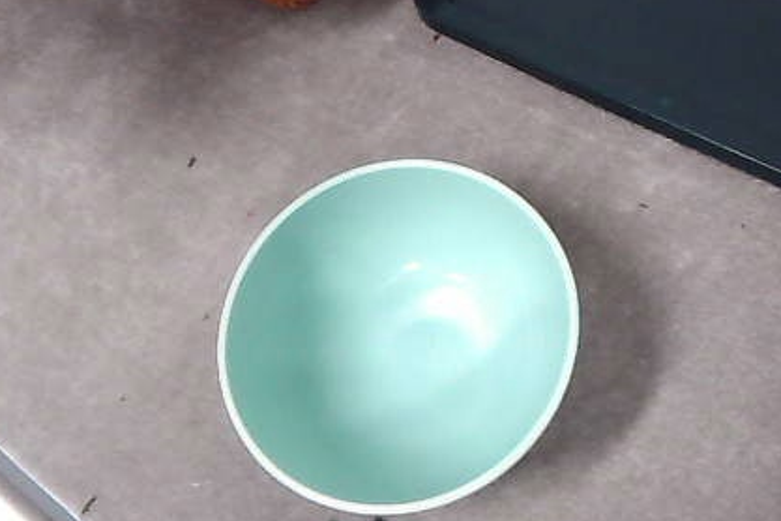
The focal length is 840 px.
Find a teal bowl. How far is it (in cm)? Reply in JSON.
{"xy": [397, 343], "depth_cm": 32.8}
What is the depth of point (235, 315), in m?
0.304
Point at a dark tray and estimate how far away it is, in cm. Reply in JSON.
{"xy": [763, 30], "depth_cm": 31.6}
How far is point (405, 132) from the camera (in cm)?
35.8
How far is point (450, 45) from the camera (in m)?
0.363
